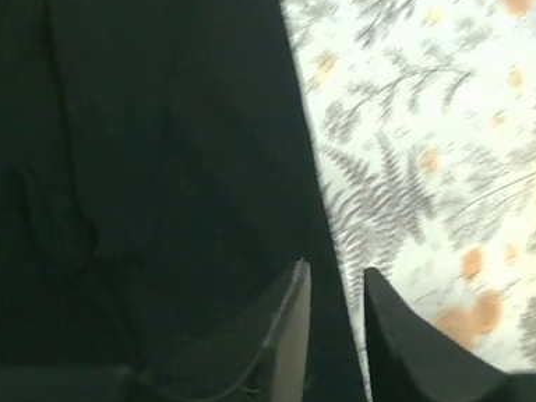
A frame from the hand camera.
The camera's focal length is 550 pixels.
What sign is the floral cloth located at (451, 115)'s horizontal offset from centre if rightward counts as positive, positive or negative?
Positive
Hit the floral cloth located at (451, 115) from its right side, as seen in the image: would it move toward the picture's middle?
Yes
